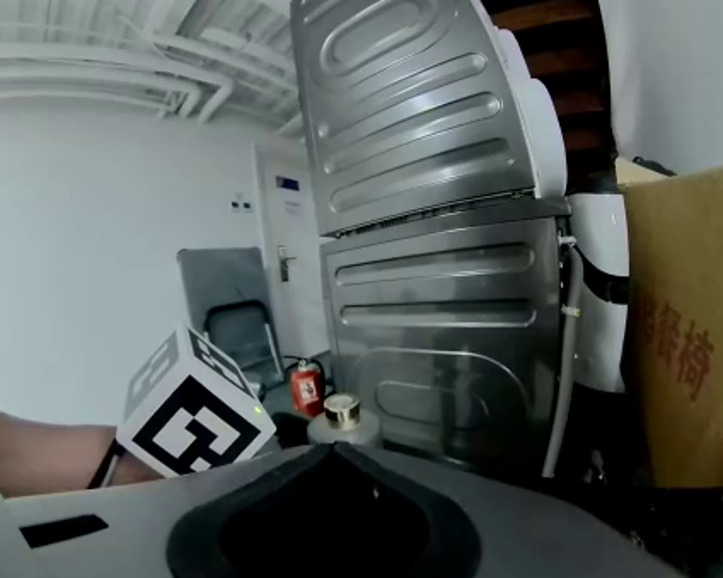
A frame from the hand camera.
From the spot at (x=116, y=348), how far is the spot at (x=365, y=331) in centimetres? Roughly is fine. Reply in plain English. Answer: Roughly 157 cm.
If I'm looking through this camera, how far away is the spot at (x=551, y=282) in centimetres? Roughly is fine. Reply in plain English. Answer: The camera is 38 cm from the spot at (x=551, y=282).
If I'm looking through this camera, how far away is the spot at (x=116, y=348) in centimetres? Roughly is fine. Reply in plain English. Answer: The depth is 111 cm.
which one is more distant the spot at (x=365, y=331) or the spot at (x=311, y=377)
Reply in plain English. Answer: The spot at (x=311, y=377) is the farther one.
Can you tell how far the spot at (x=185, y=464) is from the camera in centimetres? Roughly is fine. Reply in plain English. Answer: Its depth is about 10 cm.
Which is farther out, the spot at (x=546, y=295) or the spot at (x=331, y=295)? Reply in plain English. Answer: The spot at (x=331, y=295) is deeper.
